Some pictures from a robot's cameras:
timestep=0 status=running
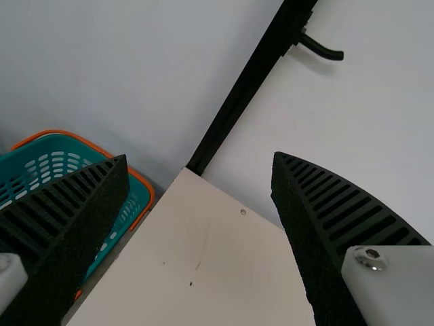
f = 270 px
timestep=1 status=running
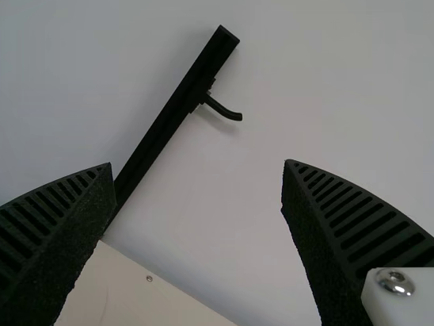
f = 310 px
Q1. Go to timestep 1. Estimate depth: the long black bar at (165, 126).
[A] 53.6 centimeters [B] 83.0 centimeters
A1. A

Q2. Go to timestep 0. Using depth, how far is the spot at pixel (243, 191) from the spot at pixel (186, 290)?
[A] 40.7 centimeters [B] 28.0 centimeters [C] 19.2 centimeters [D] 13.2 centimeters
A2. B

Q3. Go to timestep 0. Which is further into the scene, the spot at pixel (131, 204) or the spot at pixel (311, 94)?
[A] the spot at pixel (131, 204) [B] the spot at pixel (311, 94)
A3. A

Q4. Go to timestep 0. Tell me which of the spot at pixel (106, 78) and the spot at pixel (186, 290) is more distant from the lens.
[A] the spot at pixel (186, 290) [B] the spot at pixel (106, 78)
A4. B

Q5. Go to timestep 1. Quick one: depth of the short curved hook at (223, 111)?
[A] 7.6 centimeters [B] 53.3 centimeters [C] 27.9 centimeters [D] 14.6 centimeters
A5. B

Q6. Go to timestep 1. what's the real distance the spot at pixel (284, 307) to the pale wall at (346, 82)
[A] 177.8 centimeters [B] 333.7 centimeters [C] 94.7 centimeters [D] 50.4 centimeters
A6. D

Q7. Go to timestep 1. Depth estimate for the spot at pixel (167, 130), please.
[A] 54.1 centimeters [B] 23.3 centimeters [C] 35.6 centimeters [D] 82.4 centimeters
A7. A

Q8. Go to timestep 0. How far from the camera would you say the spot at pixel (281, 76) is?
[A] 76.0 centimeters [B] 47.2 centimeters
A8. B

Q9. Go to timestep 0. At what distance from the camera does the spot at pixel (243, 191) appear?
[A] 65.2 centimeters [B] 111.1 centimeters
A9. A

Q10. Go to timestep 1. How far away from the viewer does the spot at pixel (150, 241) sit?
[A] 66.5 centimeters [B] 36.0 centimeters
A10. A

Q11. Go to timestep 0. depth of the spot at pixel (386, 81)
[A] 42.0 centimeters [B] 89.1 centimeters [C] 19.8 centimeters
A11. A

